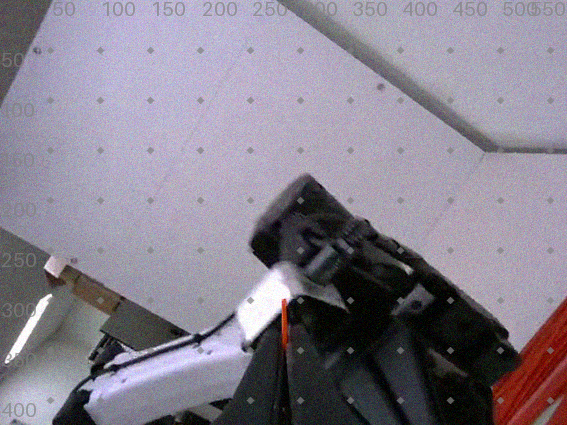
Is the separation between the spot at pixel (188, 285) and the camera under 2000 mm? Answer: Yep.
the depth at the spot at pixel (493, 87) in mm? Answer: Approximately 629 mm.
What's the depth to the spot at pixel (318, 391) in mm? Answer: Approximately 61 mm.
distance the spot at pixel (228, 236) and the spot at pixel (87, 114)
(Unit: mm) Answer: Approximately 412 mm.
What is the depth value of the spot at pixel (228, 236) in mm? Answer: Approximately 846 mm.
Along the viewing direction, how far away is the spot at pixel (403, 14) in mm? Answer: Approximately 596 mm.
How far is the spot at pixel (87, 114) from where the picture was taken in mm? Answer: Approximately 778 mm.
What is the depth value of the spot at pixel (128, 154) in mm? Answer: Approximately 797 mm.
